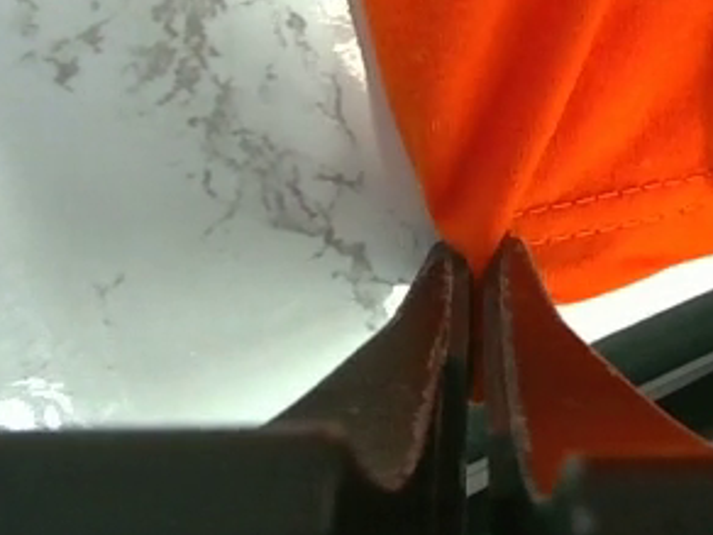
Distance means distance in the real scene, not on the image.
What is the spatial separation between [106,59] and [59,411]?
2.07 inches

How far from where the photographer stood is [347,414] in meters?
0.086

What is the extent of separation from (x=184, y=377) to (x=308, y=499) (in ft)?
0.373

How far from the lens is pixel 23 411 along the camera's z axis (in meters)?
0.141

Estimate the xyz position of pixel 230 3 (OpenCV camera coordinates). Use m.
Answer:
(-0.016, -0.033, 0.119)

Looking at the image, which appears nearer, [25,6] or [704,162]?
[25,6]

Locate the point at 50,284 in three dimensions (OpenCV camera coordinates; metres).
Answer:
(-0.039, 0.002, 0.132)

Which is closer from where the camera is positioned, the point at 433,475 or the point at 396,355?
the point at 433,475

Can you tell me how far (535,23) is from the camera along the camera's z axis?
0.423ft

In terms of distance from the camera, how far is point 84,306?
135mm

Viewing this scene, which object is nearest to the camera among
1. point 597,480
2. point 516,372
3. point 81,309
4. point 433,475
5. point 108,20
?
point 597,480

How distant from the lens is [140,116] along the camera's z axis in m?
0.123

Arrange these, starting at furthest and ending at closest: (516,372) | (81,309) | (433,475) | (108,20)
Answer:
1. (81,309)
2. (108,20)
3. (516,372)
4. (433,475)

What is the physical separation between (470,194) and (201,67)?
4.3cm

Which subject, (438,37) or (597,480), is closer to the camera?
(597,480)

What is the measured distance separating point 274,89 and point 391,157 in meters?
0.021

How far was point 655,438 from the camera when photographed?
2.99 inches

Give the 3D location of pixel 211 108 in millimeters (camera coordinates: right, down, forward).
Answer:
(-19, -21, 126)

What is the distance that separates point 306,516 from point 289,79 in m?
0.097

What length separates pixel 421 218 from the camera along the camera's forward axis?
0.146m

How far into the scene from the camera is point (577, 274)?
0.510 feet

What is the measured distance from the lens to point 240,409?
0.505 ft
